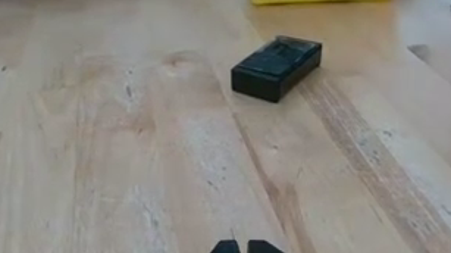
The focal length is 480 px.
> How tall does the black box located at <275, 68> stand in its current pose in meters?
0.017 metres
